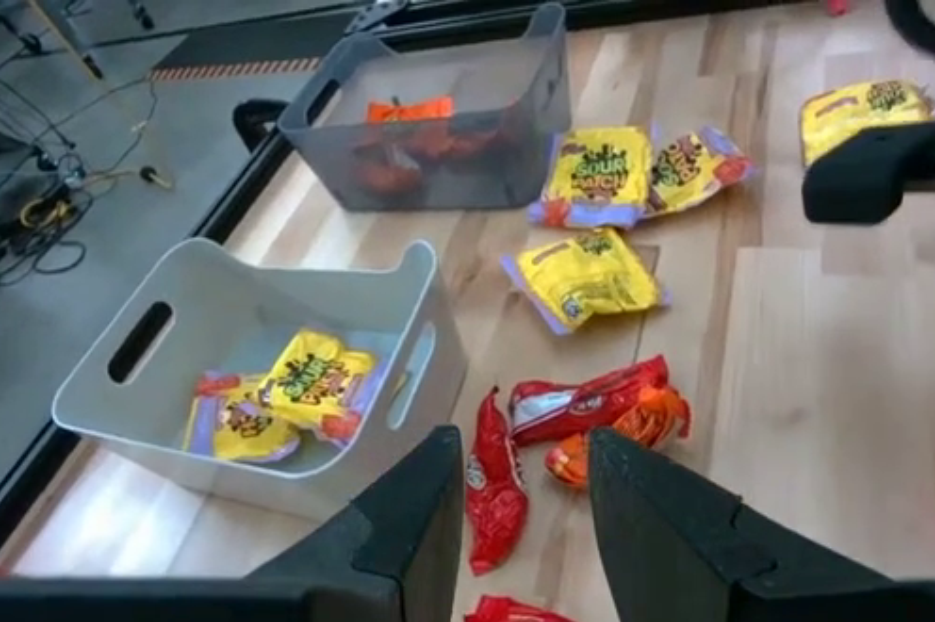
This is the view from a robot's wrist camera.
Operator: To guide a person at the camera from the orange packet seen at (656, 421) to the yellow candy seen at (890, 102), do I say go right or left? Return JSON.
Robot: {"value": "right"}
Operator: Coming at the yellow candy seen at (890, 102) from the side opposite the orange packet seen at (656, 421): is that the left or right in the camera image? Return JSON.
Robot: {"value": "right"}
